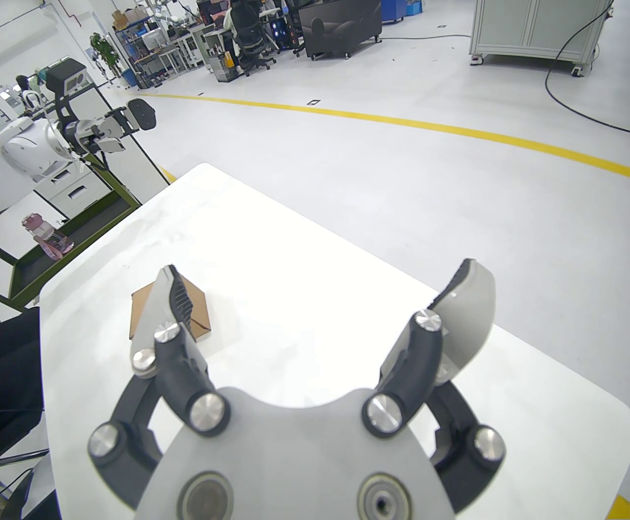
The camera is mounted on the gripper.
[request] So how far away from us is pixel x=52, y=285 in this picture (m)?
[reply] 0.569 meters
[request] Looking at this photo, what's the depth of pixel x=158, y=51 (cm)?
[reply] 359.7 centimeters
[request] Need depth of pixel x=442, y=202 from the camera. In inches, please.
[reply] 48.0 inches
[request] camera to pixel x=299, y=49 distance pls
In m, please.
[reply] 3.569 meters
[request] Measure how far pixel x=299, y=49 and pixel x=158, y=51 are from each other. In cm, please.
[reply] 230.9 centimeters
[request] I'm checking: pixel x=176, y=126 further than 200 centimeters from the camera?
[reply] yes
